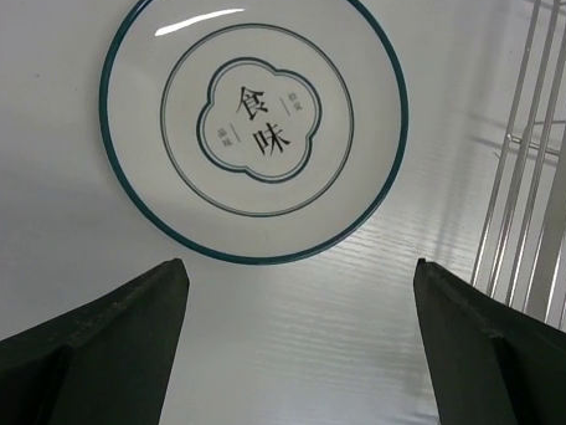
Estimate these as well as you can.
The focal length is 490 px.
**If you stretched a string from the point at (493, 116) straight to the point at (534, 370), how long would it be, in centimeters?**
I'd say 30 cm.

**If I'm looking through this camera, how far away is the point at (534, 370), in centimeters?**
7 cm, roughly.

**Of the two, the point at (512, 346) and the point at (323, 277), which is closest to the camera?**
The point at (512, 346) is in front.

**How much distance separates the camera from the point at (344, 365), in centimeters?**
Maybe 31 cm.

**i need the depth for the point at (493, 116)
Use centimeters.**
33 cm, roughly.

